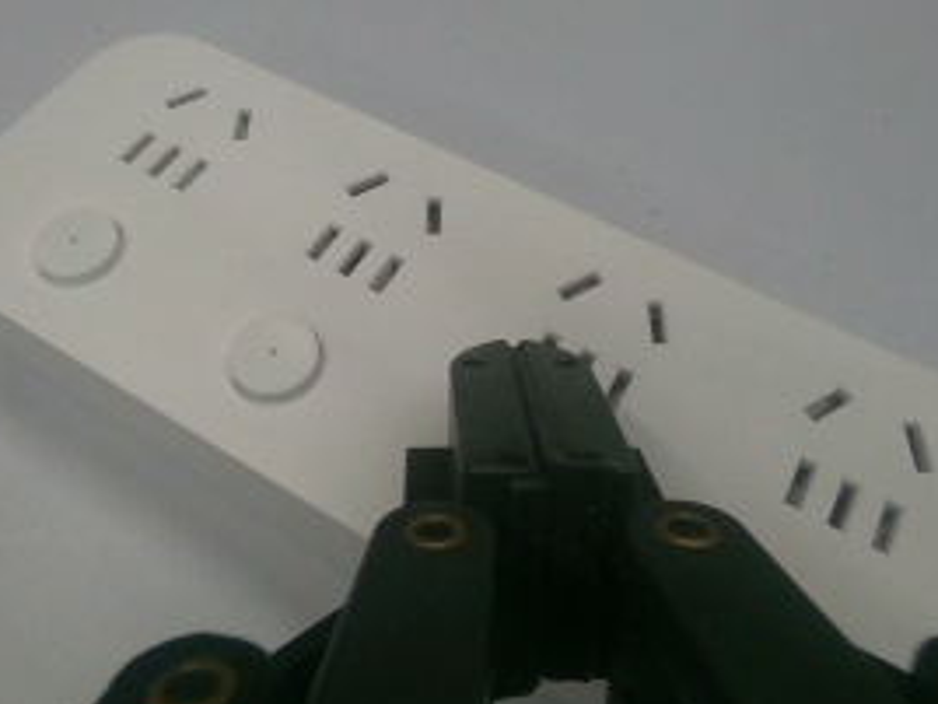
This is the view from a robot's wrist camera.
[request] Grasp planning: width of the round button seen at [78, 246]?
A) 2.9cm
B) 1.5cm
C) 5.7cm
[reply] B
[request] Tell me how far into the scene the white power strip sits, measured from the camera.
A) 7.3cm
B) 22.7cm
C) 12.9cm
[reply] C
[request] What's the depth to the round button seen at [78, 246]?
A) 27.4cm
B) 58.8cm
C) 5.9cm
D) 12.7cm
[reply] D
